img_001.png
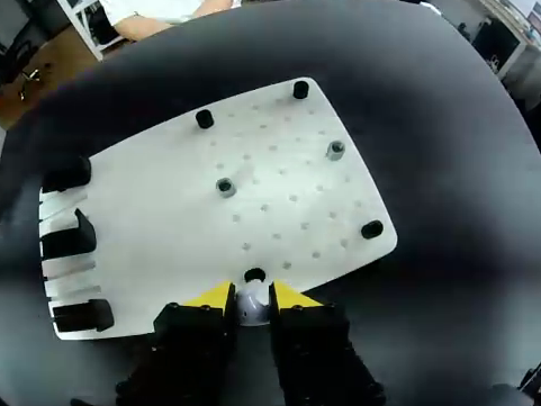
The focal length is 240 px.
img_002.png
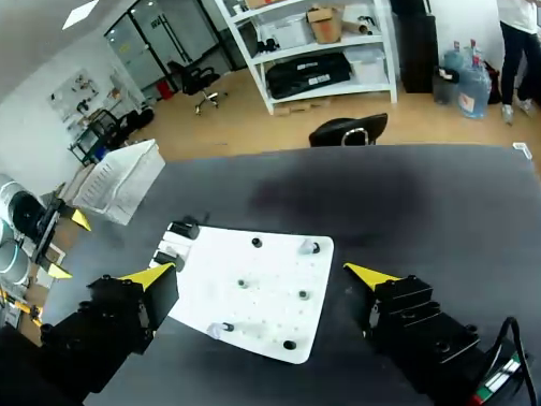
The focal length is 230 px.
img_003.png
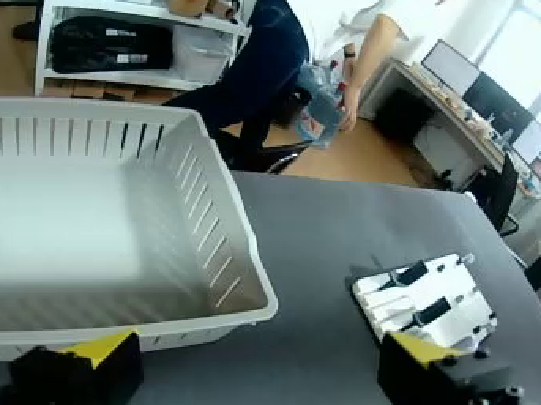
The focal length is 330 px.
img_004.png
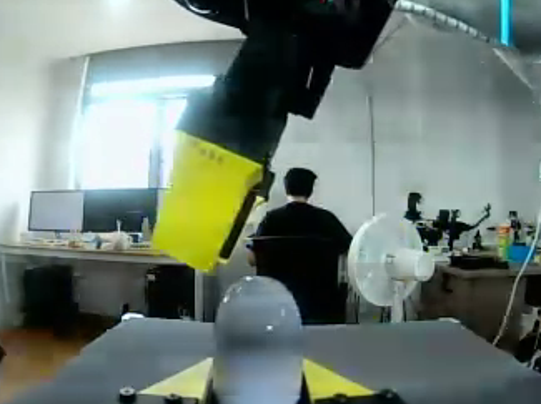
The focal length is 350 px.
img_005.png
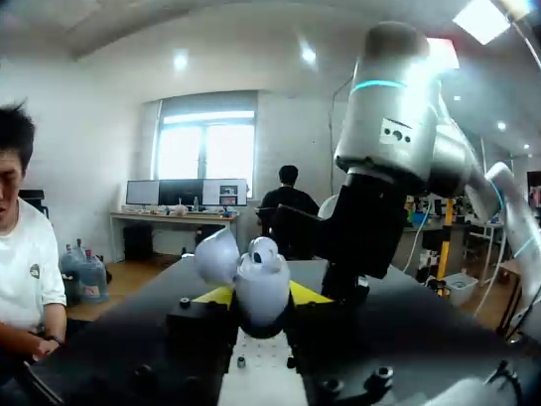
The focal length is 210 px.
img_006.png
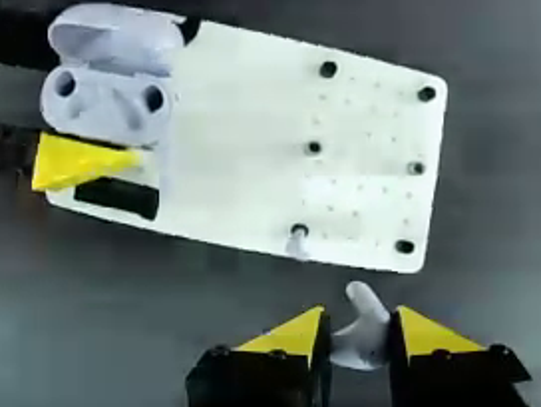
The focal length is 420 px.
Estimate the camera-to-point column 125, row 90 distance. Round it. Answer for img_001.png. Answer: About 8 inches from the camera.
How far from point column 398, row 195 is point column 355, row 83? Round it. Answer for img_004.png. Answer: Somewhere around 40 inches.
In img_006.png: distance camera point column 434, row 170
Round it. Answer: It's roughly 12 inches from the lens.
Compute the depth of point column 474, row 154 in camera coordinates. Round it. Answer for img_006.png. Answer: Close to 12 inches.
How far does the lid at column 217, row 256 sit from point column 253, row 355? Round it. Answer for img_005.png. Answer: It's about 8 inches.
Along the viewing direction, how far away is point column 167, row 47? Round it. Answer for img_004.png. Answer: I'd estimate 116 inches.
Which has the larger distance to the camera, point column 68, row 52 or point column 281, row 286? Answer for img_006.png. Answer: Point column 281, row 286, by depth.
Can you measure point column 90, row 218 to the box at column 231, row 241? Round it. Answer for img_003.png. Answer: 6 inches or so.
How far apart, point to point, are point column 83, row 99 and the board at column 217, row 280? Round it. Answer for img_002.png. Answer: Straight line: 184 inches.
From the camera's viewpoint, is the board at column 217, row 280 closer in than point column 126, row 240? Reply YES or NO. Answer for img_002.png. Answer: YES.
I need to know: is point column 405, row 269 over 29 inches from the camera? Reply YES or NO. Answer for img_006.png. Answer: NO.
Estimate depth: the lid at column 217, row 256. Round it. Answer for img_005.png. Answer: 4 inches, roughly.
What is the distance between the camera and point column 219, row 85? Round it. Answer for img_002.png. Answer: The depth is 131 inches.
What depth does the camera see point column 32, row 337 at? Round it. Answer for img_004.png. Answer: Depth: 82 inches.
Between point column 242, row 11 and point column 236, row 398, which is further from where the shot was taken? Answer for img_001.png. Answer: Point column 242, row 11 is farther.
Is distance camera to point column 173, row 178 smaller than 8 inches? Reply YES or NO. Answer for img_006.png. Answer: NO.
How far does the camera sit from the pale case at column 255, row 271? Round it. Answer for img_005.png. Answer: I'd say 4 inches.
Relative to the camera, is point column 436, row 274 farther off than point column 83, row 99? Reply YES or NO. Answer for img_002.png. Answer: NO.
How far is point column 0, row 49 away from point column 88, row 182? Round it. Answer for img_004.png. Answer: Around 60 inches.
